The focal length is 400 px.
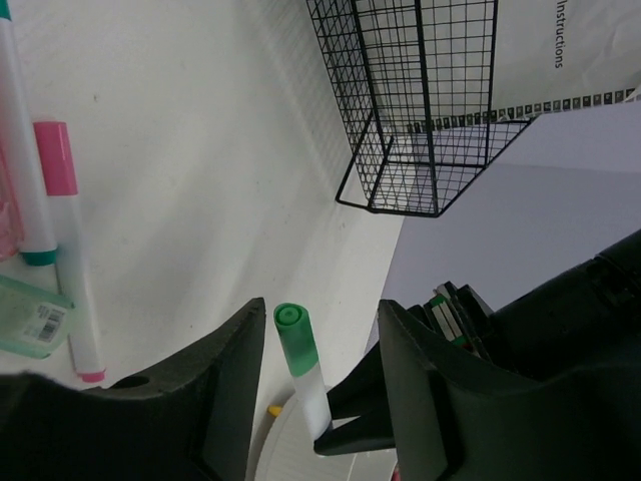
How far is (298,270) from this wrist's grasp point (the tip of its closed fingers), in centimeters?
24.5

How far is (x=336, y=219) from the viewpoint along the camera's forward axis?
0.460 m

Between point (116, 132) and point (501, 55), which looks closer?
point (116, 132)

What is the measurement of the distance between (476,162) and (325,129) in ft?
0.565

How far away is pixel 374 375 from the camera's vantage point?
7.48 inches

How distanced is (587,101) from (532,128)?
367 mm

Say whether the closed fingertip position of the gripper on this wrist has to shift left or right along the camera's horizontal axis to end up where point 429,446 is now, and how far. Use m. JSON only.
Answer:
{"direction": "right", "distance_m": 0.021}

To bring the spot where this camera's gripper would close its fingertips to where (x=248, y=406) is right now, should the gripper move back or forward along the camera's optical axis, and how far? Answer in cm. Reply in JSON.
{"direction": "back", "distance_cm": 3.8}

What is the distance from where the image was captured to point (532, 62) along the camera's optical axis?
34.5cm

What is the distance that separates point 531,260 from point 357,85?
0.420m

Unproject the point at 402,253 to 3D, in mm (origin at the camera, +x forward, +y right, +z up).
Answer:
(708, 138, -17)

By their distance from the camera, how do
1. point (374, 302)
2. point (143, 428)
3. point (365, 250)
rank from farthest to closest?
point (374, 302), point (365, 250), point (143, 428)

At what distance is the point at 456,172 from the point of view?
1.478ft

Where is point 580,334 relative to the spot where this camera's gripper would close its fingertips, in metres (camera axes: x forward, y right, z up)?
(0.016, 0.110, -0.015)

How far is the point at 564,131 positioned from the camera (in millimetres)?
668

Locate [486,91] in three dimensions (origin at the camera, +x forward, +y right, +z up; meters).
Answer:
(0.368, 0.151, 0.142)

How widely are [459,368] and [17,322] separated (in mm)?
168

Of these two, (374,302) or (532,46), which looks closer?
(532,46)

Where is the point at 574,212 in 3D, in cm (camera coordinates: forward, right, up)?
(66.4, 42.4, 5.2)

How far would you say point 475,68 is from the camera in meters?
0.355

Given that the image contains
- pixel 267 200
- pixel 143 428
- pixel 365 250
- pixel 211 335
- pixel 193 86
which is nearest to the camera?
pixel 143 428

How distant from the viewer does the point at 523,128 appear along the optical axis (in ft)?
1.414

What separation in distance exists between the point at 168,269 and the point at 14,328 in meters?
0.089

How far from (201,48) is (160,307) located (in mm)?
158

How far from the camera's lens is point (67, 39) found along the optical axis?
16.7 cm

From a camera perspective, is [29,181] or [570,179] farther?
[570,179]

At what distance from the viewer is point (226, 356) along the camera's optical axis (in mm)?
88
